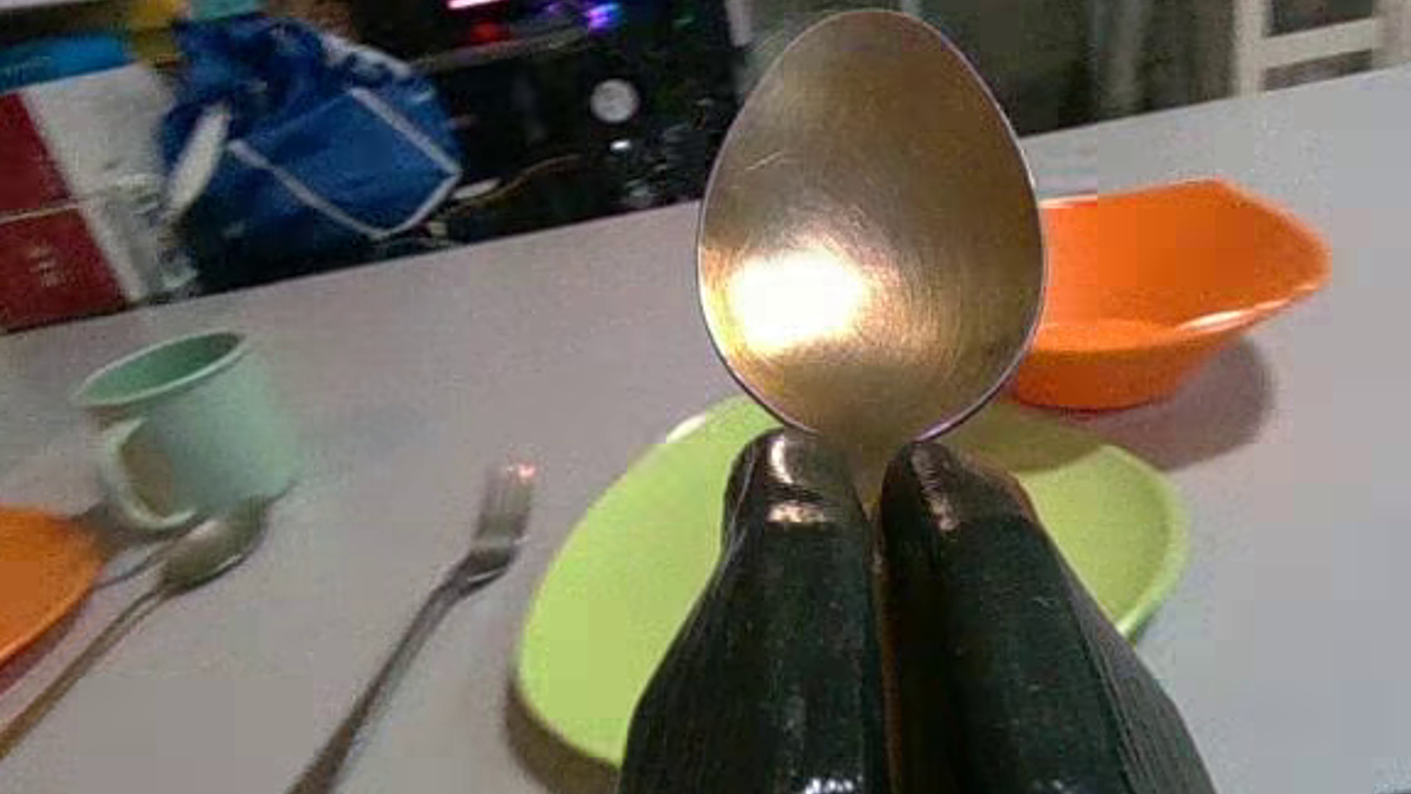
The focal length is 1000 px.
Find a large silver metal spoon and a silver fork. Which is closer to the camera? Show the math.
Large silver metal spoon: at (868, 221), depth ≈ 12.4 cm
Silver fork: at (405, 650), depth ≈ 37.0 cm
Comparison: 12.4 < 37.0
Closer to the camera: large silver metal spoon
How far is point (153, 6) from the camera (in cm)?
99.1
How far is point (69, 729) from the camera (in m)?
0.373
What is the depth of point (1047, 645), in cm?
6.3
